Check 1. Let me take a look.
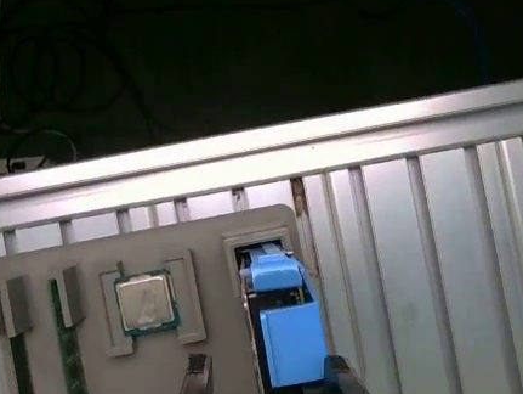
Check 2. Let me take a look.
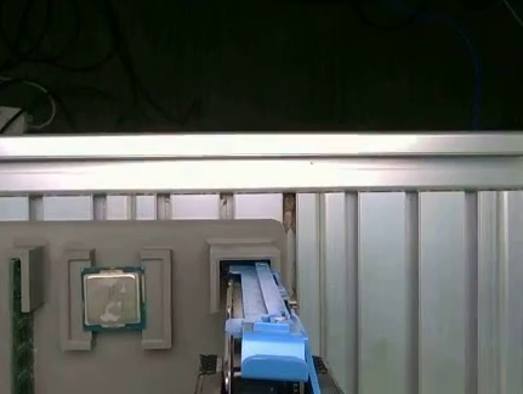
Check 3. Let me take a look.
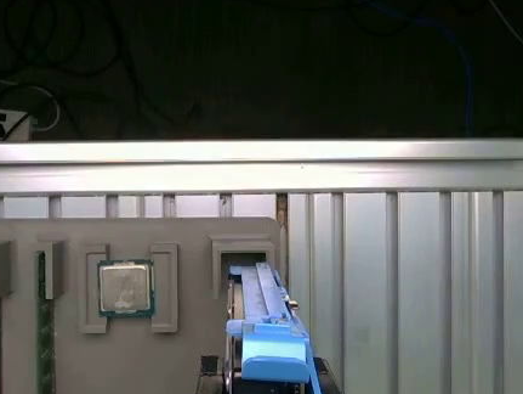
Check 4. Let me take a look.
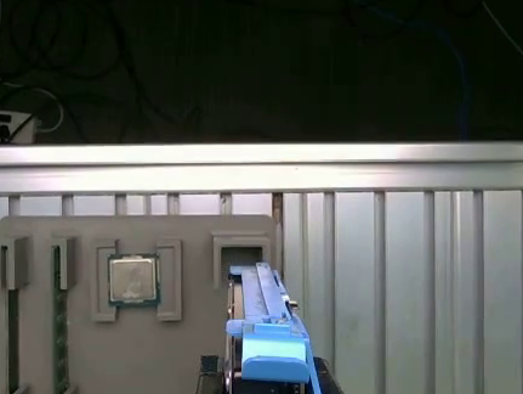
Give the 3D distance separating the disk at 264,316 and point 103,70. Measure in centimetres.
112.4 centimetres
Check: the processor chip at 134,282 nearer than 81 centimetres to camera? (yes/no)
yes
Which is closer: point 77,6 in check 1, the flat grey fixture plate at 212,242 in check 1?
the flat grey fixture plate at 212,242 in check 1
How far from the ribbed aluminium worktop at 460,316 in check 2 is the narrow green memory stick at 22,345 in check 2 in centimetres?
27.2 centimetres
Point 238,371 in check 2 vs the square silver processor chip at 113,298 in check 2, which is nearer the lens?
point 238,371 in check 2
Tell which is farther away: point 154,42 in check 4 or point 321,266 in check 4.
point 154,42 in check 4
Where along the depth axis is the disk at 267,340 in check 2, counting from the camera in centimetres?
14.0 centimetres
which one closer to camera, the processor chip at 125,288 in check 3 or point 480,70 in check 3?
the processor chip at 125,288 in check 3
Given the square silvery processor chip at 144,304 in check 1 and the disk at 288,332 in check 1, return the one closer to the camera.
the disk
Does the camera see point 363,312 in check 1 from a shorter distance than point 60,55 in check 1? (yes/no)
yes
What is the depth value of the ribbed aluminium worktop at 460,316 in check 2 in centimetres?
31.9 centimetres
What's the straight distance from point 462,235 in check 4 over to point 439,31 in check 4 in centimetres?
100.3 centimetres
